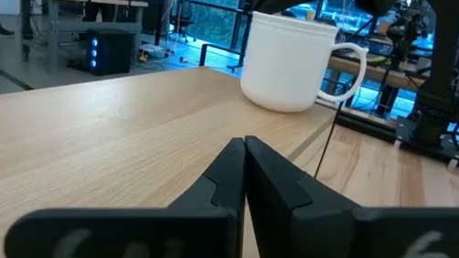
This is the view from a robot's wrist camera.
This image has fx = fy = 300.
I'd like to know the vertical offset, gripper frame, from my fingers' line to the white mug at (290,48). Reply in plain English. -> To bring the jaws onto the white mug at (290,48) vertically in the wrist view, the gripper should travel 0.3 in up.
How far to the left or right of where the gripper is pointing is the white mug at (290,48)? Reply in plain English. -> The lateral offset of the white mug at (290,48) from the gripper fingertips is 2.2 in right.
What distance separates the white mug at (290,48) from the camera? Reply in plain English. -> From where the picture was taken, the white mug at (290,48) is about 10.3 in away.
